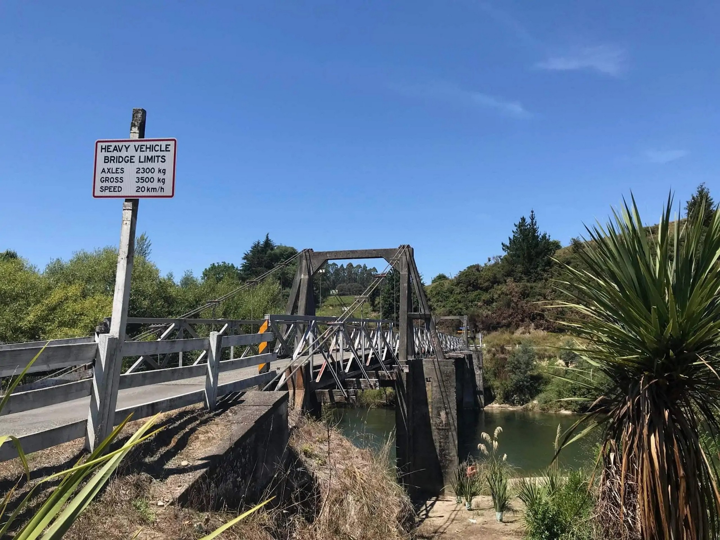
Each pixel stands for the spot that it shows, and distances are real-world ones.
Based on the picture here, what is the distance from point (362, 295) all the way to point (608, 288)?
1410 cm

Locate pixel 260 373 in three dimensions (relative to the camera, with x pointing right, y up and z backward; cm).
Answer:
(-130, -135, -690)

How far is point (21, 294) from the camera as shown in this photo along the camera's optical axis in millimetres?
16656

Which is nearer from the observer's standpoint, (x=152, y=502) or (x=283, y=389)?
(x=152, y=502)

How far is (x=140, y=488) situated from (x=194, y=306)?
75.4 ft

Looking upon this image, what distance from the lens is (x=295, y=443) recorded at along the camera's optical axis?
5758 millimetres

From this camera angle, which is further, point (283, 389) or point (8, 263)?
point (8, 263)

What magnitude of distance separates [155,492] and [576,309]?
343 centimetres

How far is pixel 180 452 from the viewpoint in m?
3.72

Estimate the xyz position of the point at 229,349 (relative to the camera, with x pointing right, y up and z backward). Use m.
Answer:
(-5.41, -3.27, -21.81)

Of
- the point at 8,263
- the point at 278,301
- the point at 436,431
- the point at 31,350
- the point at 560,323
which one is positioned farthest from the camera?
the point at 278,301

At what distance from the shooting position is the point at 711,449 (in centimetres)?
403

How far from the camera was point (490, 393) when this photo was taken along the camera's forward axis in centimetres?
3152

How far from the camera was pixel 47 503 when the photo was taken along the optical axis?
1.42 meters

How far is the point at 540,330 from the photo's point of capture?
39938 millimetres

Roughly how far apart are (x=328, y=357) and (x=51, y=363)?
6959mm

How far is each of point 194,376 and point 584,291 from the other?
3.37 metres

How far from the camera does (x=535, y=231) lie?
174ft

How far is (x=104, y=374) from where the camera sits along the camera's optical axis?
11.4 ft

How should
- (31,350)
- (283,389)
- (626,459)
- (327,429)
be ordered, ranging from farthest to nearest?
(283,389) > (327,429) > (626,459) > (31,350)

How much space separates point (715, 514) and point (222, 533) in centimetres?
359

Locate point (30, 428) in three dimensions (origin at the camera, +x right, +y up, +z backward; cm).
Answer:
(-244, -117, -391)

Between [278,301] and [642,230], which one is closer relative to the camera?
[642,230]
